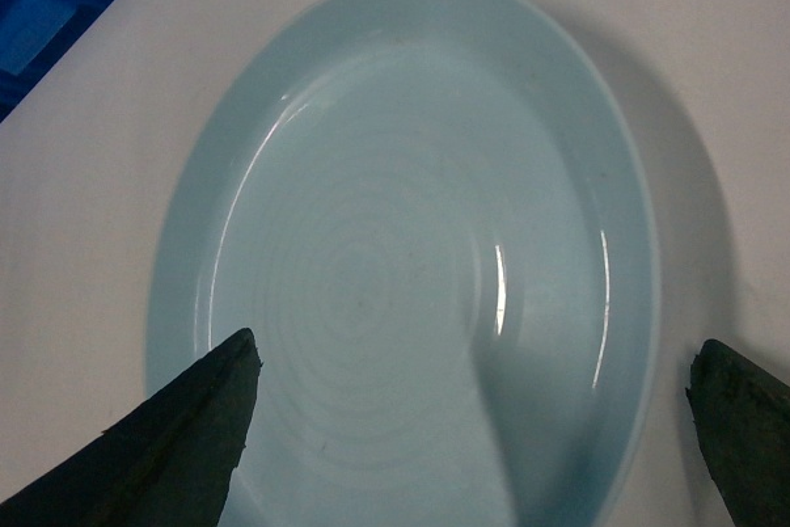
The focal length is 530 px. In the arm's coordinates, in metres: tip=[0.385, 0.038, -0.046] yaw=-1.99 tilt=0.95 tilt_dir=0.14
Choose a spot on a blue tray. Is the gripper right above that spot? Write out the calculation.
Blue tray: at (405, 248)
Spot straight below the gripper: (538, 354)
Offset right in the image ~ -0.040 m
Offset up in the image ~ 0.029 m
Image right, in the arm's axes = (cos(yaw), sin(yaw)) = (cos(-1.99), sin(-1.99)) = (-0.407, -0.913)
Image up, in the arm's axes = (-sin(yaw), cos(yaw)) = (0.913, -0.407)
Move = offset right * image right + offset up * image up = -0.040 * (-0.407, -0.913) + 0.029 * (0.913, -0.407) = (0.043, 0.025) m
Goal = tip + move = (0.385, 0.038) + (0.043, 0.025) = (0.428, 0.063) m
Length of the move = sqrt(0.043**2 + 0.025**2) = 0.050 m
Lined up (within 0.02 m)? 0.050 >= 0.02, so no
